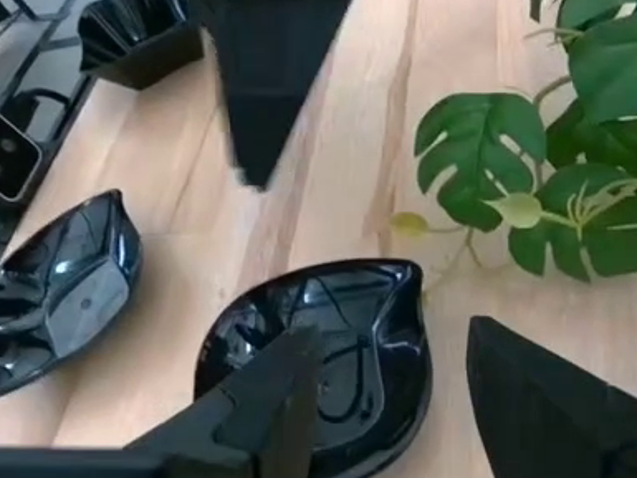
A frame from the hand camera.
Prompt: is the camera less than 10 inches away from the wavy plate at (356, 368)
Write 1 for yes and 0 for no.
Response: 1

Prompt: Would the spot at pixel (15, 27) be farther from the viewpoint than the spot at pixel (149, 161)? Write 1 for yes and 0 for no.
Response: 1

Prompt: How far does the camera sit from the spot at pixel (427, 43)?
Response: about 12.0 inches

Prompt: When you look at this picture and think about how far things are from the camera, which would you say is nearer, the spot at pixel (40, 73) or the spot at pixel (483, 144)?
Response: the spot at pixel (483, 144)

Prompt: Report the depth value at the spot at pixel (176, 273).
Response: about 10.6 inches

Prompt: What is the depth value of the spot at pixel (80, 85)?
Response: about 15.8 inches

